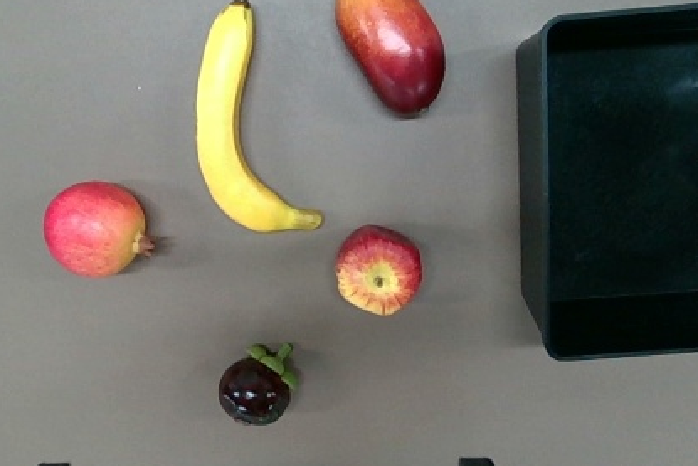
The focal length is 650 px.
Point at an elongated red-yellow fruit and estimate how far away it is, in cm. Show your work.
Pixel: (391, 36)
Edge pixels: (353, 58), (426, 11)
Span in the image = √((426 − 353)² + (58 − 11)²) = 87 px
Real span ≈ 6.3 cm
Distance = focal length × real span / span in the image = 650 × 6.3 / 87 = 47.1 cm
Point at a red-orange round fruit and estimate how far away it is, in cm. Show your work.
Pixel: (96, 231)
Edge pixels: (46, 244), (145, 214)
Span in the image = √((145 − 46)² + (244 − 214)²) = 103 px
Real span ≈ 7.9 cm
Distance = focal length × real span / span in the image = 650 × 7.9 / 103 = 49.9 cm
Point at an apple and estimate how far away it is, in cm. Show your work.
Pixel: (377, 270)
Edge pixels: (336, 256), (419, 284)
Span in the image = √((419 − 336)² + (284 − 256)²) = 88 px
Real span ≈ 6.7 cm
Distance = focal length × real span / span in the image = 650 × 6.7 / 88 = 49.5 cm
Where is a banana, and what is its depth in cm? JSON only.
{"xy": [224, 140], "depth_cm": 50.5}
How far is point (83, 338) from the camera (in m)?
0.589
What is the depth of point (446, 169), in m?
0.541
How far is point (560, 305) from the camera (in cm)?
55.8
